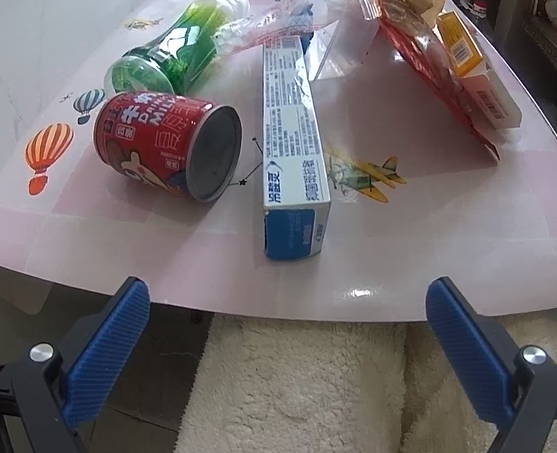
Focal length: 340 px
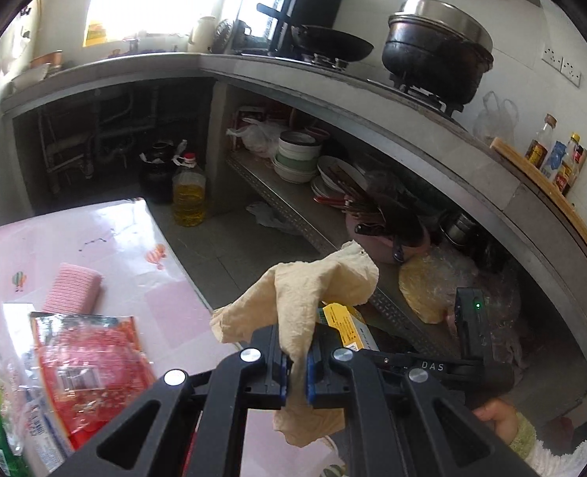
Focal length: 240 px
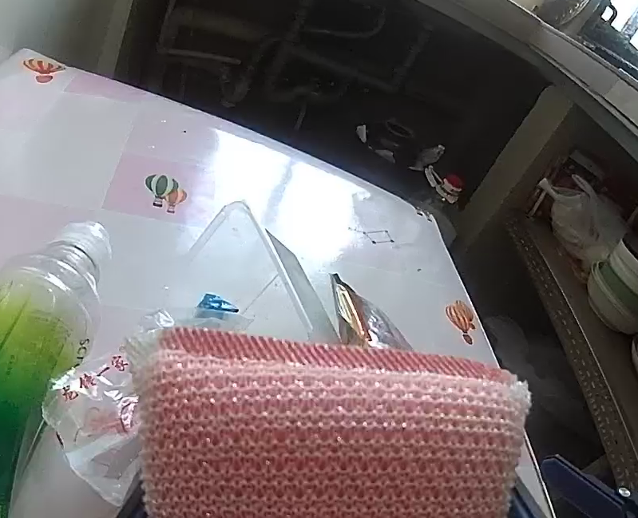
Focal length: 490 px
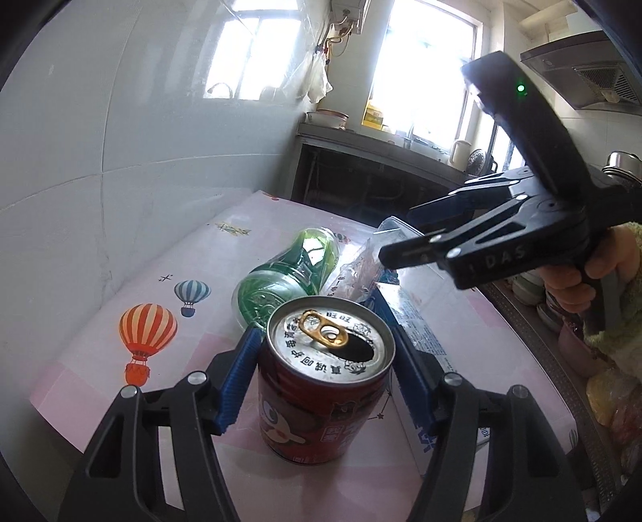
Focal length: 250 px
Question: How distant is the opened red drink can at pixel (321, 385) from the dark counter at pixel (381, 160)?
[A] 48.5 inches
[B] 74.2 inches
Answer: [A] 48.5 inches

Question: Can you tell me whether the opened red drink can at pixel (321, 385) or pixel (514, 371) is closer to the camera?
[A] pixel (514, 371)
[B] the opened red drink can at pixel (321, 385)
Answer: [B] the opened red drink can at pixel (321, 385)

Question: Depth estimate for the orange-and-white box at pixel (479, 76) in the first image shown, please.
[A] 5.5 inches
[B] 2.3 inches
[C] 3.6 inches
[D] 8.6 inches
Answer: [D] 8.6 inches

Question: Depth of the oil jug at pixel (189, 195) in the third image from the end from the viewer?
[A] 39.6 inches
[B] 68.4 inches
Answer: [A] 39.6 inches

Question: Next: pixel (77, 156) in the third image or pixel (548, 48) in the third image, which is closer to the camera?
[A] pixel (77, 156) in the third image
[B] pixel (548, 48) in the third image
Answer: [A] pixel (77, 156) in the third image

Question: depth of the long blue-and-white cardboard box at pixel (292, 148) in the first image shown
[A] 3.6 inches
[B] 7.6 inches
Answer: [B] 7.6 inches

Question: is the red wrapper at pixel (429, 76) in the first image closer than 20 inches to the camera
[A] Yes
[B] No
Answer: [A] Yes

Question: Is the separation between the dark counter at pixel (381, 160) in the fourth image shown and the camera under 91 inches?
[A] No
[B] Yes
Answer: [B] Yes

